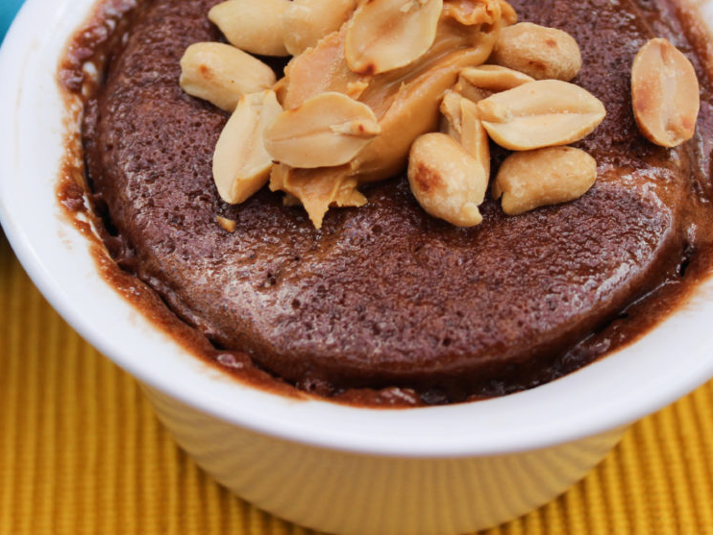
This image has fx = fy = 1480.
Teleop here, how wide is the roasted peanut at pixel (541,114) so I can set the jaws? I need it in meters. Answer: 0.007m
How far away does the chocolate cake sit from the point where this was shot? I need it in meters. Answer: 0.157m
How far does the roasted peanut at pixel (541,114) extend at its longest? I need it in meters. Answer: 0.013m
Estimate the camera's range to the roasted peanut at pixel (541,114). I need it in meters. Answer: 0.158m
